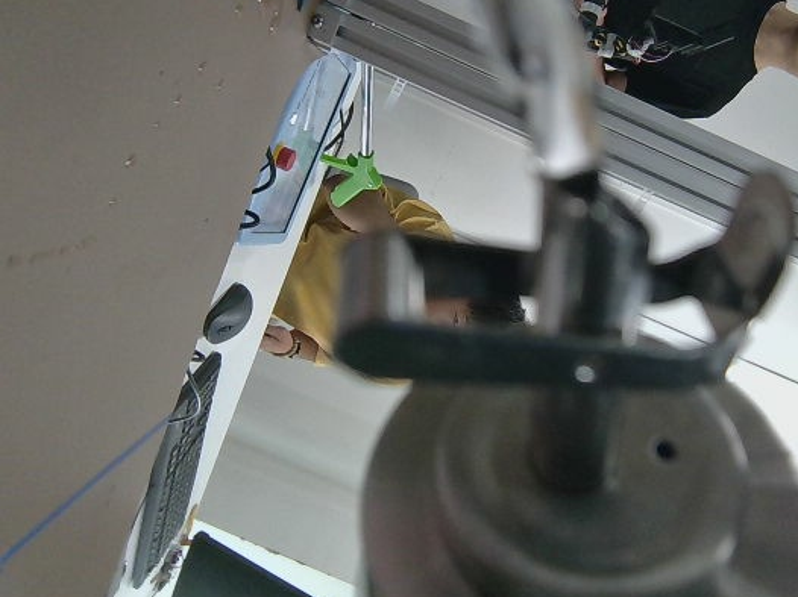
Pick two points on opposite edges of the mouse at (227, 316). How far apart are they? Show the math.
Real size ≈ 9.6 cm
Edge pixels: (207, 340), (250, 291)
Apparent size = √((250 − 207)² + (340 − 291)²) = 65 px
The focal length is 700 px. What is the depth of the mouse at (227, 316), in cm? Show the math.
Depth = focal length × real size ÷ apparent size = 700 × 9.6 ÷ 65 = 103.4 cm
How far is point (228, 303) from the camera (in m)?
1.015
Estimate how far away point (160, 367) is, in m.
0.578
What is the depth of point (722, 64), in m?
1.548
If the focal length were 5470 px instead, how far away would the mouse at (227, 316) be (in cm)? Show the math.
Depth = focal length × real size ÷ apparent size = 5470 × 9.6 ÷ 65 = 807.9 cm
